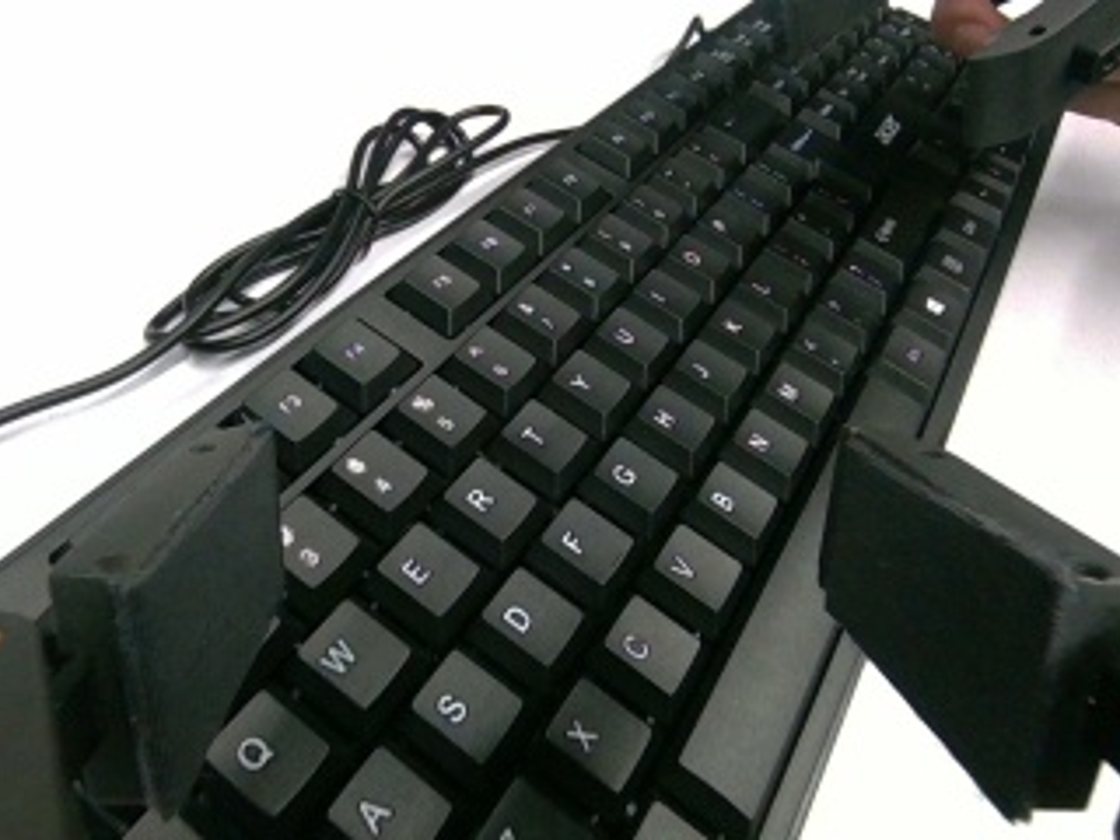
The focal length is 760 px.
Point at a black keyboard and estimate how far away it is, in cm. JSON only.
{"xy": [561, 666], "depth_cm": 12.8}
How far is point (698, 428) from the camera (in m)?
0.162
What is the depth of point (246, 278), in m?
0.190
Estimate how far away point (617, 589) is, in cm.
14.2
